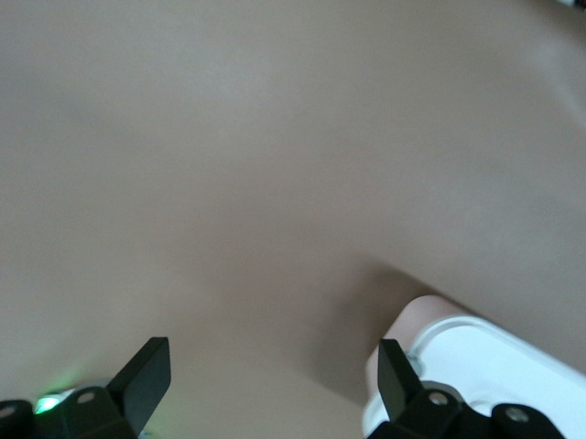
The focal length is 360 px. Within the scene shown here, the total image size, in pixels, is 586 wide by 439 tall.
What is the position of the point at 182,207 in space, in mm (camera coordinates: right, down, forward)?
(-188, -27, 588)

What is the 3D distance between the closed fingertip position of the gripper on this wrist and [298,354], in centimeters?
50.4

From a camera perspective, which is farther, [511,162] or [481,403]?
[511,162]

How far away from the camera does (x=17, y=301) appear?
627mm

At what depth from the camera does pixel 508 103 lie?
0.546m

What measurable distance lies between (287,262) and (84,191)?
14.04 inches

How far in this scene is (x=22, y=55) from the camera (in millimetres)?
545

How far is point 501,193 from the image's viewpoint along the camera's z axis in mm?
573

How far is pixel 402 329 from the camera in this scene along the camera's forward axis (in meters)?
0.539

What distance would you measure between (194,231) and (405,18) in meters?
0.467

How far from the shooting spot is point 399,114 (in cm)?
55.2

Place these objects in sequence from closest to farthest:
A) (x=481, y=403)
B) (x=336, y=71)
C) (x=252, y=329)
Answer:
(x=481, y=403)
(x=336, y=71)
(x=252, y=329)

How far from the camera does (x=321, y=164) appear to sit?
1.869 ft

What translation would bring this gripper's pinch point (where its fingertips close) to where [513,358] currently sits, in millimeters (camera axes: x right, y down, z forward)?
(294, 115, 295)

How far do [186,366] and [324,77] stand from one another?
1.818ft

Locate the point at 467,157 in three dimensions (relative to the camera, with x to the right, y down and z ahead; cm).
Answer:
(27.4, -10.5, 56.3)

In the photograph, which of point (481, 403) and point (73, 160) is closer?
point (481, 403)

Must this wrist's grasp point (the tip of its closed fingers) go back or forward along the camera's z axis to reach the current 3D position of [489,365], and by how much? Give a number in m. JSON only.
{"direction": "forward", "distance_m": 0.298}

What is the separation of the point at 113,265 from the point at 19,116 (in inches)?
11.02

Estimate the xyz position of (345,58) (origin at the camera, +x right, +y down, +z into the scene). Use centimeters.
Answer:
(7.6, -25.2, 53.7)

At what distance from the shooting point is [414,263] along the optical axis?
0.599 metres

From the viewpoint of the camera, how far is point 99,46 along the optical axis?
541 millimetres

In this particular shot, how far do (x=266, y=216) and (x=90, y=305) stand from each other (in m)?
0.356

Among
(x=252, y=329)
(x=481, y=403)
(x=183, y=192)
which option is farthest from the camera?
(x=252, y=329)

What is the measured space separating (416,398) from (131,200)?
1.898 feet

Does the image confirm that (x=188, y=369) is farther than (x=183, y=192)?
Yes

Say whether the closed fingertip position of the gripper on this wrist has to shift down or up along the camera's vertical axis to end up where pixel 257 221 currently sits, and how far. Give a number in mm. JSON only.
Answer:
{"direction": "up", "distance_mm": 65}
